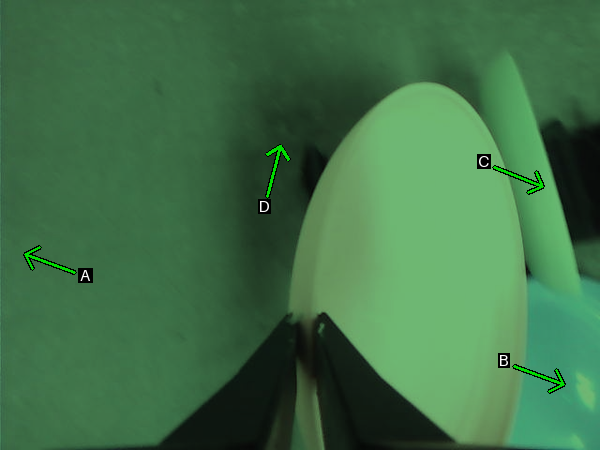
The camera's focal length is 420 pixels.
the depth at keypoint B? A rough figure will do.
39 cm.

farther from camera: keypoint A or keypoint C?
Keypoint A.

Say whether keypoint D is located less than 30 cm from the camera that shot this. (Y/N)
N.

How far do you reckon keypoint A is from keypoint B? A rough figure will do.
51 cm.

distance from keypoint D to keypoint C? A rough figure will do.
24 cm.

